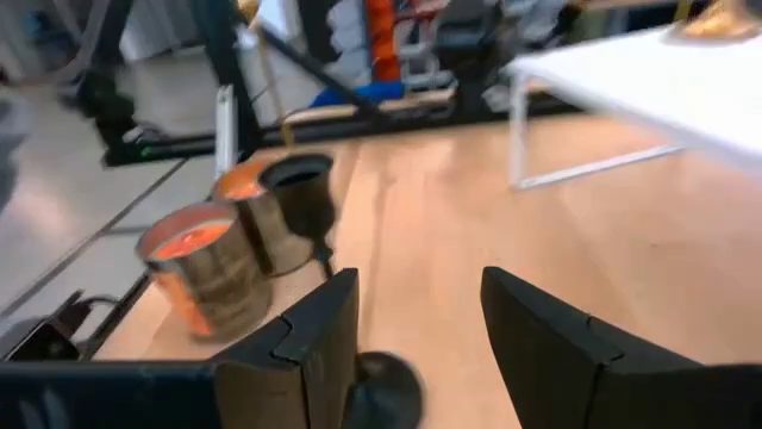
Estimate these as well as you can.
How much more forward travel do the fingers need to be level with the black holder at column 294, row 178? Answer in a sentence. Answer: The gripper's remaining advance to be level with the black holder at column 294, row 178 is 6.4 centimetres.
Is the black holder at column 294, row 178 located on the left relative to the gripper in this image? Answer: Yes.
